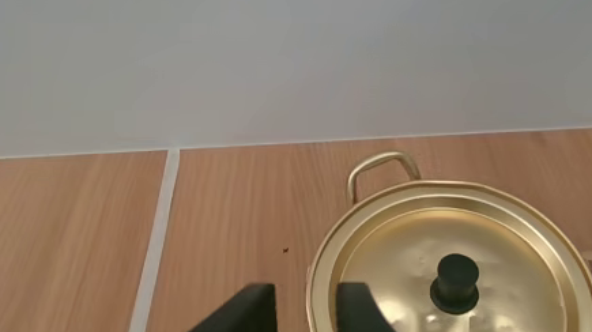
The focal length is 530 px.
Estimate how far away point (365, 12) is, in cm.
39.1
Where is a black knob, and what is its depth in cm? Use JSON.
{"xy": [455, 286], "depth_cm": 28.4}
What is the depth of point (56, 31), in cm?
38.7
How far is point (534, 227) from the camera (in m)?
0.338
